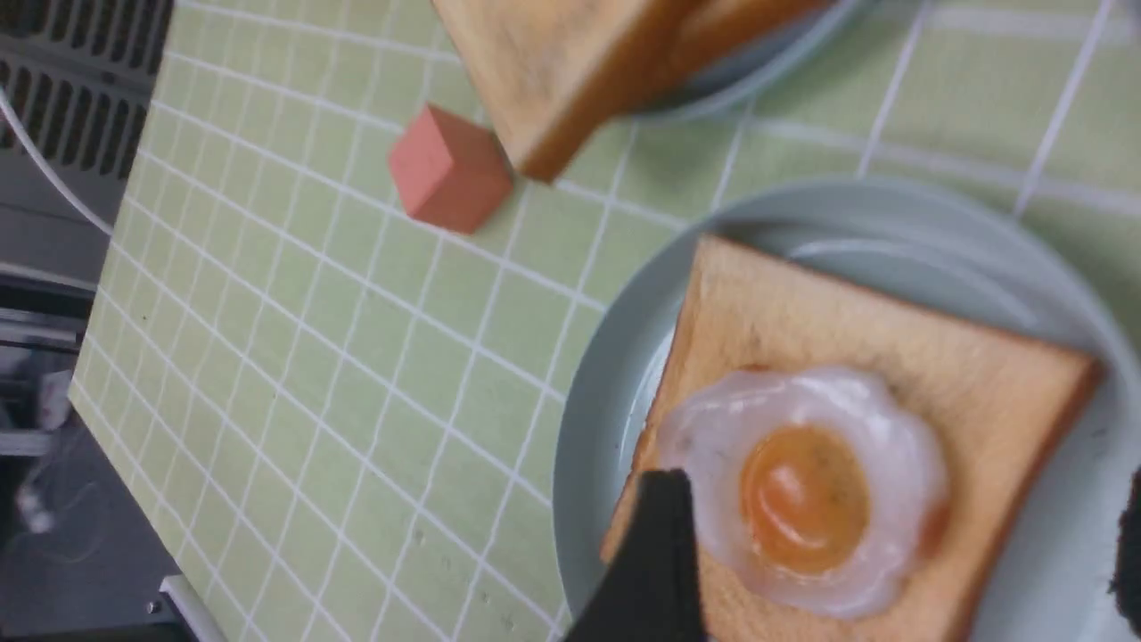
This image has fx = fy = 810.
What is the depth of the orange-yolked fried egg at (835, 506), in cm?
22.5
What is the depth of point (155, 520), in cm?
54.2
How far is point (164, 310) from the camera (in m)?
0.578
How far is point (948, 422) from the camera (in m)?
0.208
